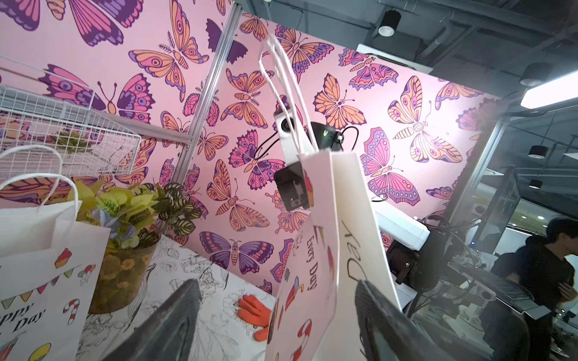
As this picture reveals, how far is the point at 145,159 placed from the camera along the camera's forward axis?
0.676 m

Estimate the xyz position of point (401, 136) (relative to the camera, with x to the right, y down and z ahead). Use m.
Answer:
(0.426, -0.133, 0.711)

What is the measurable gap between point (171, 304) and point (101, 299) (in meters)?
0.581

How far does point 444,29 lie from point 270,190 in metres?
2.244

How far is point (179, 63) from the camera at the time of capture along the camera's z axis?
657 mm

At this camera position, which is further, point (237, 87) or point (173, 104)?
point (237, 87)

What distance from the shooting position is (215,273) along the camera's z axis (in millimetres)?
748

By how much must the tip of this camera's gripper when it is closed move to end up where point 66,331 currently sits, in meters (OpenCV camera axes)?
(-0.343, 0.184, 0.230)

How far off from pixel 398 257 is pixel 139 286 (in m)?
0.663

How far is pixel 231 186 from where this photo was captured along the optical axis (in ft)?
2.700

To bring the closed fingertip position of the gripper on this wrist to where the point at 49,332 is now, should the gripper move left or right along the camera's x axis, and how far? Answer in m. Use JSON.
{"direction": "left", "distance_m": 0.341}

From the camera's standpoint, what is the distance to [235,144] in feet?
2.672

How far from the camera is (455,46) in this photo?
6.409 feet

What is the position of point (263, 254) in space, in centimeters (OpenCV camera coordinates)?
(-6.5, 28.8, 80.8)

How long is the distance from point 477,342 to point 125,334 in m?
1.433

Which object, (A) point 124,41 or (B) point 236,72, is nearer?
(A) point 124,41

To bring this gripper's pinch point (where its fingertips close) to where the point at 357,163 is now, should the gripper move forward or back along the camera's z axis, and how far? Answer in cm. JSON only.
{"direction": "forward", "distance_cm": 3.6}

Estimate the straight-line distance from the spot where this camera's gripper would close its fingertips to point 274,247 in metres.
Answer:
0.736

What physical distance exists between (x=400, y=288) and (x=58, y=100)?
2.584ft

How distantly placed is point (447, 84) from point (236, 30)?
783mm

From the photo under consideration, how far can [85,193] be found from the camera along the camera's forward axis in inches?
18.06

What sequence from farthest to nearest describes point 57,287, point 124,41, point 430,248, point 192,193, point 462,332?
point 462,332 > point 192,193 > point 124,41 > point 430,248 > point 57,287

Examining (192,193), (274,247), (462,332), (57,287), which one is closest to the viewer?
(57,287)

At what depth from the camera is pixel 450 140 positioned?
2.240 ft

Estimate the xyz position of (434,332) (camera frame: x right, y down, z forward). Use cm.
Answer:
(75.6, 71.3, 98.6)

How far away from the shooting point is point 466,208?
660 millimetres

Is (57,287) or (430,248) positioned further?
(430,248)
